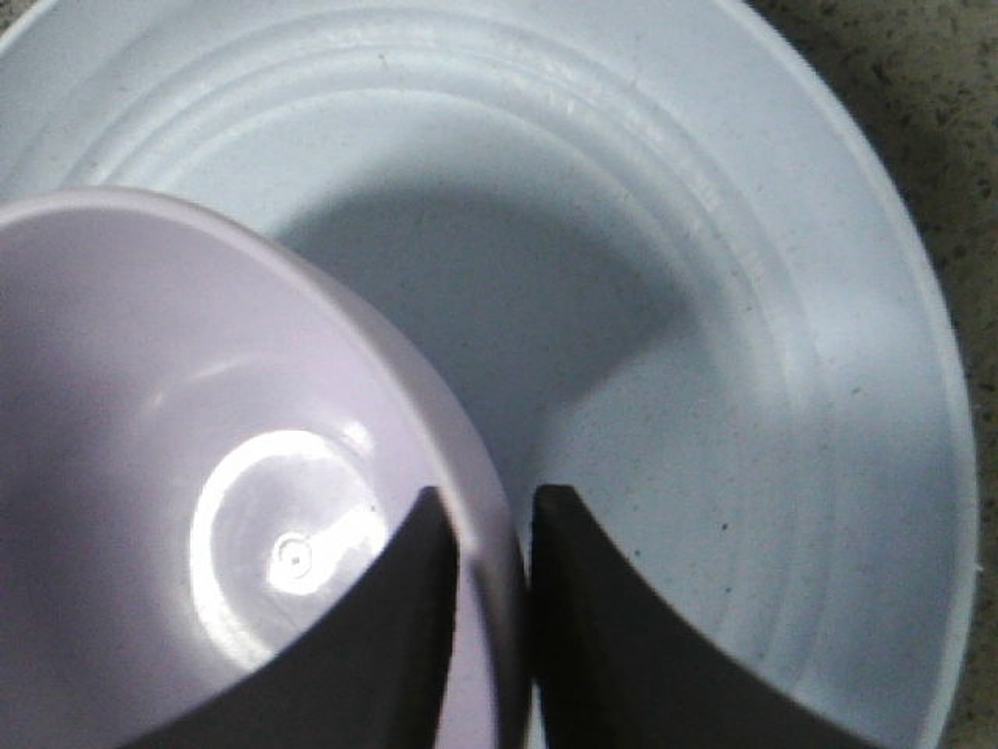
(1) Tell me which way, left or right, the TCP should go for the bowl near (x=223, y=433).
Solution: left
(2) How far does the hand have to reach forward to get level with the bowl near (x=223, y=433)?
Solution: approximately 0.042m
